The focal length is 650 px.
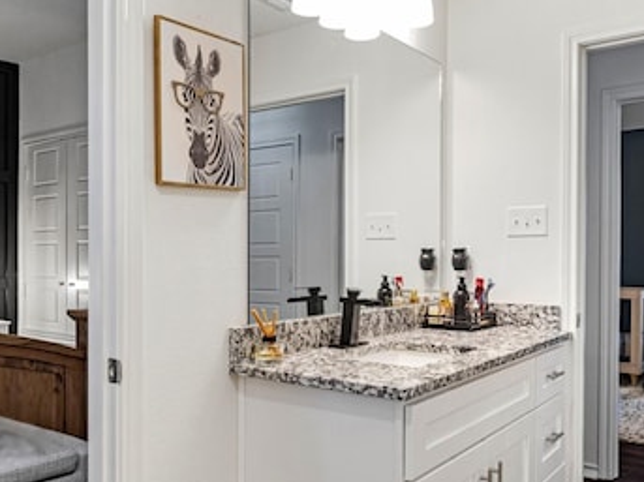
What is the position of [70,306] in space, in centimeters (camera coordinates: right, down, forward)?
(-189, 50, 489)

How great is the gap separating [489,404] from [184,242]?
1.01 m

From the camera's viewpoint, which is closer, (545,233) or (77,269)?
(545,233)

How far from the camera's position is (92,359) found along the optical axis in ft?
5.31

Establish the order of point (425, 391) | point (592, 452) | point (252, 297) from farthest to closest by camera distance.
point (592, 452) → point (252, 297) → point (425, 391)

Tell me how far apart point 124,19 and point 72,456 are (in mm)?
1793

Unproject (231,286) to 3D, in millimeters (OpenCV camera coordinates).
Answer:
(-255, 130, 1846)

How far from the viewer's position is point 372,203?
8.59 feet

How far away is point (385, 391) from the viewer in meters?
1.49

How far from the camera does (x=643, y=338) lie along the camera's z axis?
19.2 ft

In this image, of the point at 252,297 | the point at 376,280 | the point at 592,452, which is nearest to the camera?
the point at 252,297

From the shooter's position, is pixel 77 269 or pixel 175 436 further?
pixel 77 269

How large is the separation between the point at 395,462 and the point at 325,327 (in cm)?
75

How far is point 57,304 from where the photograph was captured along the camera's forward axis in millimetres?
4938

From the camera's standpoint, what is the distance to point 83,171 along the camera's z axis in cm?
479

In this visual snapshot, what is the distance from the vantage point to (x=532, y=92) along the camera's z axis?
2735mm

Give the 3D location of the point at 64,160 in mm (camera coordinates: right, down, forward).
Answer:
(-1906, -594, 4869)

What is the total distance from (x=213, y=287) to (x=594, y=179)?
2.46 meters

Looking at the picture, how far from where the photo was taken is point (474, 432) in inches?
71.1

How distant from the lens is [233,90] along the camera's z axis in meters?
1.88

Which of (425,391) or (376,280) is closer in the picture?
(425,391)

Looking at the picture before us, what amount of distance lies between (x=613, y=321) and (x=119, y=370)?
2.81 meters

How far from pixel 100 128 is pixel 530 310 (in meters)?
1.88
